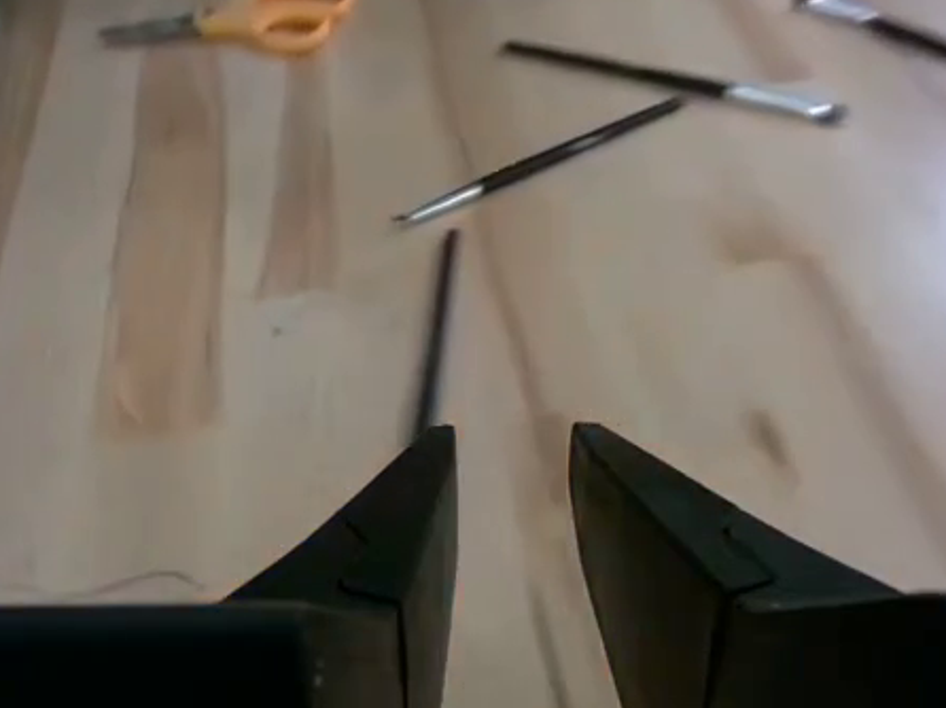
- So how far away from us is the thin dark brush at 438,331 in this picture?
A: 486 mm
B: 243 mm
- B
- How should I move, left or right, to get my gripper in line with the thin dark brush at 438,331?
A: right
B: left
- B
